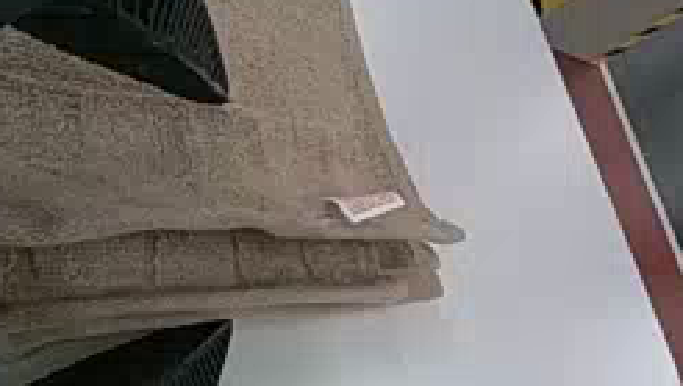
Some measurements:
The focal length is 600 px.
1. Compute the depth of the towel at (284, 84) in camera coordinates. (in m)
0.269 m.
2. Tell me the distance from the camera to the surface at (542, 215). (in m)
0.365 m.
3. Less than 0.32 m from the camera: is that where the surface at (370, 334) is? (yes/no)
Yes.
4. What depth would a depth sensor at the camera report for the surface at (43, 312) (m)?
0.177 m.
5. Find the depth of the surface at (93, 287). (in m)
0.189 m.
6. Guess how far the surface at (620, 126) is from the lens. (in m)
2.779 m.
